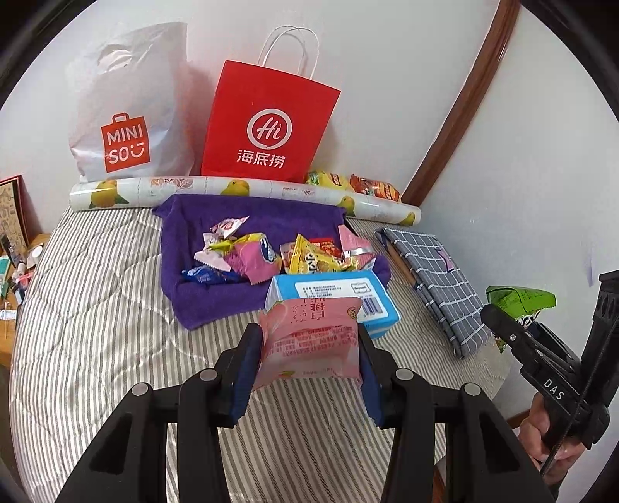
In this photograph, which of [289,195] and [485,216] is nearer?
[289,195]

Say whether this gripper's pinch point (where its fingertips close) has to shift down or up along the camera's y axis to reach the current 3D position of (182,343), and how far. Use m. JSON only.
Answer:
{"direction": "down", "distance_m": 0.049}

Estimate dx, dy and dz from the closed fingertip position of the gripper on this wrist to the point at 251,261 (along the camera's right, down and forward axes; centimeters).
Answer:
(-6.0, -4.3, 13.1)

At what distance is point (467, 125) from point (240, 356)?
885 mm

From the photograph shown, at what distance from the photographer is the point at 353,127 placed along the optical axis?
1.793 ft

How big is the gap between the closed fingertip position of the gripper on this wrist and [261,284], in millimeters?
160

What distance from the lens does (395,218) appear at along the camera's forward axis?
2.002ft

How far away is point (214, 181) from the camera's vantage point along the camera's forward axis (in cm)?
37.5

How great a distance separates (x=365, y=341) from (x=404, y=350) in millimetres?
284

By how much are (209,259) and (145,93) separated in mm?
286

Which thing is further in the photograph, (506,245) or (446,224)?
(446,224)

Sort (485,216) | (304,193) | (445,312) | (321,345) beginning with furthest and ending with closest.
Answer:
(485,216) > (304,193) > (445,312) > (321,345)

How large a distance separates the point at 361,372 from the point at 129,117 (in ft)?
1.432

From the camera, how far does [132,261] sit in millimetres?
272

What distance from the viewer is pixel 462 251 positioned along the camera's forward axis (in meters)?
0.642

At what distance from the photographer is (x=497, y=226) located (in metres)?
0.519

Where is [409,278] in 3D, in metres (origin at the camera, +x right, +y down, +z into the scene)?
(0.220, 0.020, 0.467)

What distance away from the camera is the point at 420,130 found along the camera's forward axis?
600 mm

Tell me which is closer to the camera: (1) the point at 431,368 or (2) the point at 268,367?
(2) the point at 268,367

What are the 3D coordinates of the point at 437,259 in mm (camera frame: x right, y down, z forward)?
(340, -23, 545)

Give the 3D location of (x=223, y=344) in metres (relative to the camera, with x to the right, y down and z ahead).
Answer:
(-0.093, 0.086, 0.248)

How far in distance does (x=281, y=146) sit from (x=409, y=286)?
380 mm

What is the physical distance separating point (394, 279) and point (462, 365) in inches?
8.90

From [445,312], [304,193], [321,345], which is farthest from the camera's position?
[304,193]

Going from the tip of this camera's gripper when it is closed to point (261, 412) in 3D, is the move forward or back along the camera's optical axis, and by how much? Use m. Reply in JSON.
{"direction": "forward", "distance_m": 0.078}

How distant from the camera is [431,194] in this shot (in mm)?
733

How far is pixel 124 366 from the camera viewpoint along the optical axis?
0.181 metres
